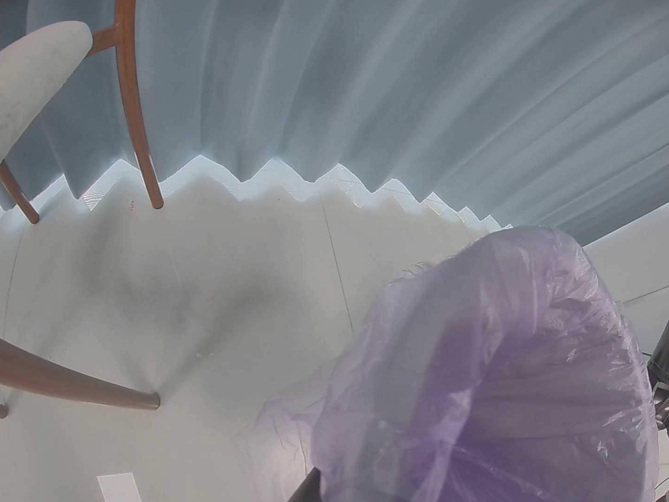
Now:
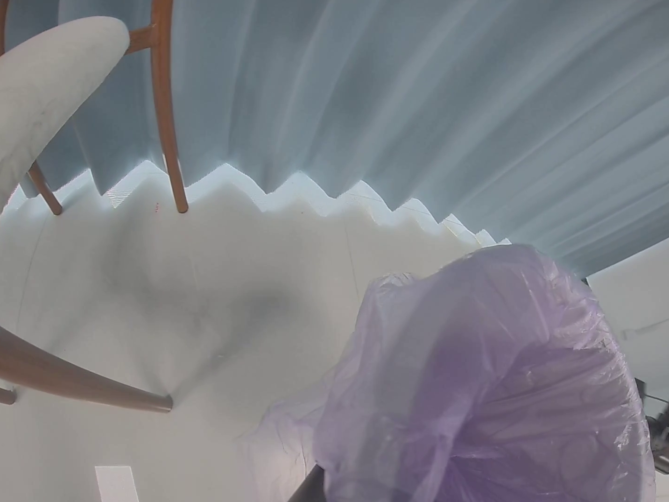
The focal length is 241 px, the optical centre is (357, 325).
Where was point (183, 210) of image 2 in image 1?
[159, 206]
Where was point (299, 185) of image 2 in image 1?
[275, 171]
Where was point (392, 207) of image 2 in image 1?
[371, 189]
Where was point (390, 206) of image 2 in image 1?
[369, 188]
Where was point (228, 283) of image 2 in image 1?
[208, 275]
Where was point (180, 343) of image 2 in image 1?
[164, 340]
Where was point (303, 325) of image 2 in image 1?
[287, 312]
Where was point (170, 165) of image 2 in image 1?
[142, 161]
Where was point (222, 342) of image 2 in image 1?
[207, 335]
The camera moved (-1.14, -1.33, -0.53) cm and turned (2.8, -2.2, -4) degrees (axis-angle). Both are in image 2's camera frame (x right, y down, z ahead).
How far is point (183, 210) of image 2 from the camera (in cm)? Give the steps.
In image 1: (159, 206)
Lens distortion: too large to triangulate
Depth by eye ≈ 44.5 cm
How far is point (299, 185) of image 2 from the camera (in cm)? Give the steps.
In image 1: (275, 171)
Lens distortion: too large to triangulate
Depth by eye ≈ 61.5 cm
